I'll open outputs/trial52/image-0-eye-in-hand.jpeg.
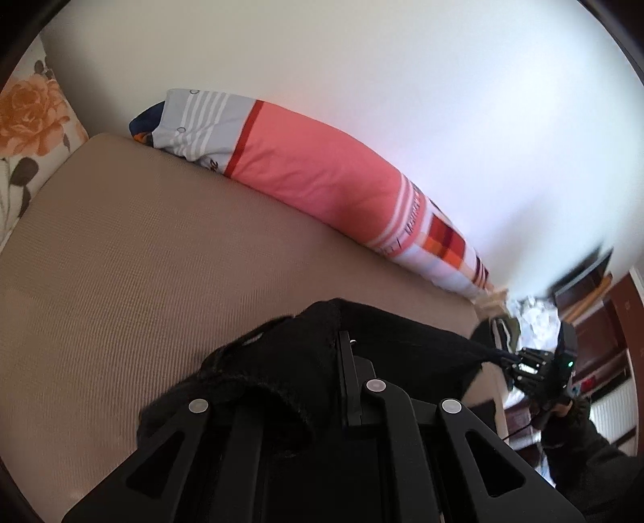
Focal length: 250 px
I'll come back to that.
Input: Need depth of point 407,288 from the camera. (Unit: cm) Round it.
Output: 53 cm
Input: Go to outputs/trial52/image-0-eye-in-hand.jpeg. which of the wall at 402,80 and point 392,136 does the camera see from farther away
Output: point 392,136
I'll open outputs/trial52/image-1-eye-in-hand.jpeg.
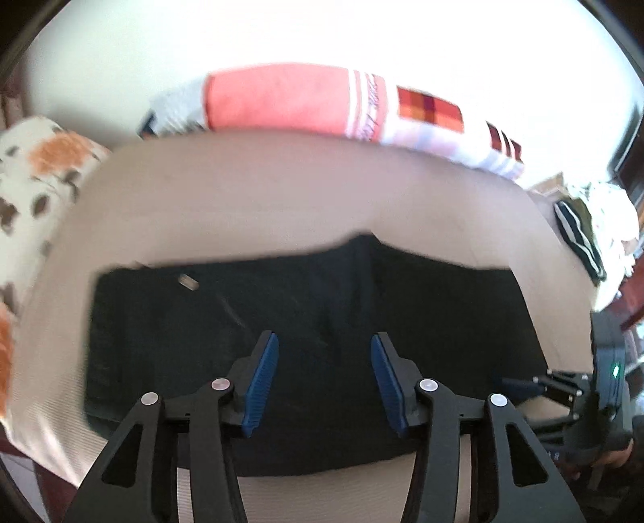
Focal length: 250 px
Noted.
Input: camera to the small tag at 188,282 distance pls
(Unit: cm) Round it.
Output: 22 cm
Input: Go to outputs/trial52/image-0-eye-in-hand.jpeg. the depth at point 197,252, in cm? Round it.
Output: 26 cm
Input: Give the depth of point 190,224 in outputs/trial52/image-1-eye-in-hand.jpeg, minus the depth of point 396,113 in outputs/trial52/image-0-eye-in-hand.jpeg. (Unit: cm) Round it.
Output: -8 cm
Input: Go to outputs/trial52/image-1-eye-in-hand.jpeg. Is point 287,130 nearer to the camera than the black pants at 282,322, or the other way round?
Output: the black pants at 282,322
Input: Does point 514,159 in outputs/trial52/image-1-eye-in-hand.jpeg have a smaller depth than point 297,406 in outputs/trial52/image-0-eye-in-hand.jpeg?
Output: no
